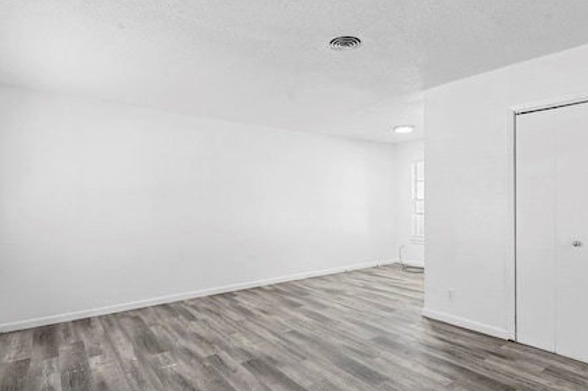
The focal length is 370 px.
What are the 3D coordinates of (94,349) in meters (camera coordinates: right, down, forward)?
(-1.80, 1.41, 3.55)

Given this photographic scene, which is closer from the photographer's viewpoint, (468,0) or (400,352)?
(468,0)

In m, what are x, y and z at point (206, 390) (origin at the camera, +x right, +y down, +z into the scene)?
(-0.61, 1.39, 2.67)

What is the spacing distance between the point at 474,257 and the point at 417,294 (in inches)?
67.7

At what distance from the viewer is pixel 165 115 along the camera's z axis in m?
5.18

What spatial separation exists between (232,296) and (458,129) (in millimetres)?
3682

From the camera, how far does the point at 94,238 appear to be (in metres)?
4.65

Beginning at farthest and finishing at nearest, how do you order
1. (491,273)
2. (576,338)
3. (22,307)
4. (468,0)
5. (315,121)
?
(315,121)
(22,307)
(491,273)
(576,338)
(468,0)

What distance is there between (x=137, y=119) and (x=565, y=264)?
498 cm

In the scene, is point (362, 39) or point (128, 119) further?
point (128, 119)

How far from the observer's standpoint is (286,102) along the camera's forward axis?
468 centimetres

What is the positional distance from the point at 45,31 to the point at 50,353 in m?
2.68

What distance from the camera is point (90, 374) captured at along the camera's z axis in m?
3.04

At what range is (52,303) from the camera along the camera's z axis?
4.39 m

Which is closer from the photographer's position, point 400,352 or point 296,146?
point 400,352

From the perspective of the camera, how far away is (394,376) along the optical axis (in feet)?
8.84

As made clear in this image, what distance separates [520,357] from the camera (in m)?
2.88

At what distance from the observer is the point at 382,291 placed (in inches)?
210

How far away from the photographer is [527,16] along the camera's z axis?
2.45m

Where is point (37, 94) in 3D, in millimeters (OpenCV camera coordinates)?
(-2776, -1102, 4428)

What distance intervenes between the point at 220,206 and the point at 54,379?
2985 mm

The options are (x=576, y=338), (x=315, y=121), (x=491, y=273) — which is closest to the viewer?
(x=576, y=338)

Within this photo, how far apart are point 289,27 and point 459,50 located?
145 centimetres
